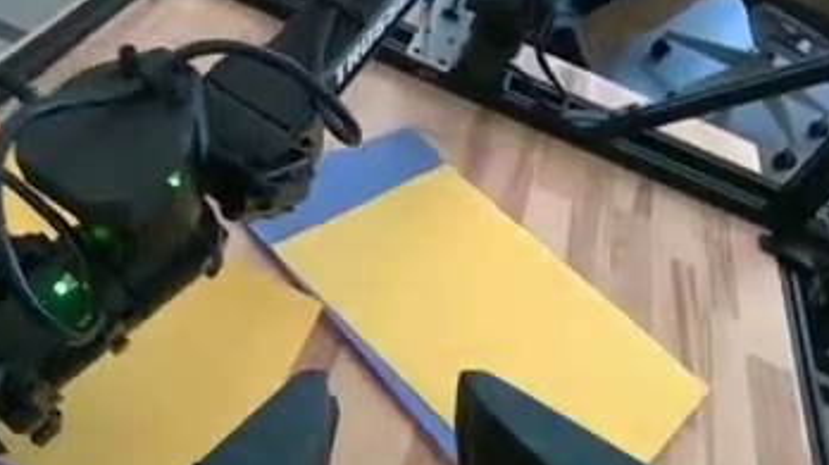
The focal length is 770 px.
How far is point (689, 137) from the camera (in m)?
0.95
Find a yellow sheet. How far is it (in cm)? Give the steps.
Location: (444, 282)
Edge pixels: (350, 210), (643, 459)
Size in the image = √((643 − 350)² + (459 − 210)²) = 385 px
Actual size ≈ 30.5 cm
Distance from the camera = focal length × actual size / size in the image = 770 × 30.5 / 385 = 61.0 cm
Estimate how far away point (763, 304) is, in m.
0.75
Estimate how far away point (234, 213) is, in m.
0.39
